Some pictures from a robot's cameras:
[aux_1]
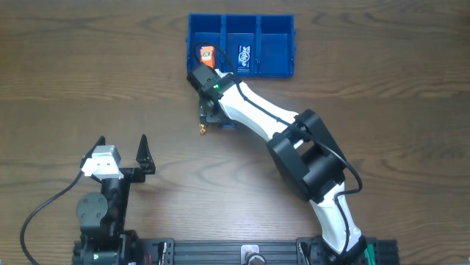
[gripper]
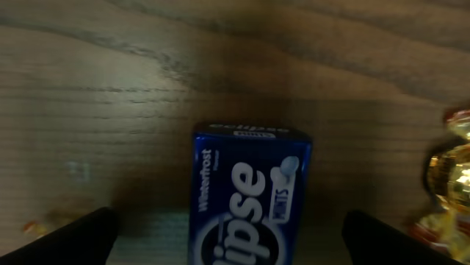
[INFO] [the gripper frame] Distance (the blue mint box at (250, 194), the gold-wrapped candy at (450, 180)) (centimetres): 8.3
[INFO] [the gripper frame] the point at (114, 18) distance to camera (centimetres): 9.0
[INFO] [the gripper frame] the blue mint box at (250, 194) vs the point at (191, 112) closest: blue mint box at (250, 194)
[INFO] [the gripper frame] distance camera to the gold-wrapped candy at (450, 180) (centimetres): 9.5
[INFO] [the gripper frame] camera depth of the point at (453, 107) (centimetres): 10.0
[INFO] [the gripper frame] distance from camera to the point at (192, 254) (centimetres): 7.9
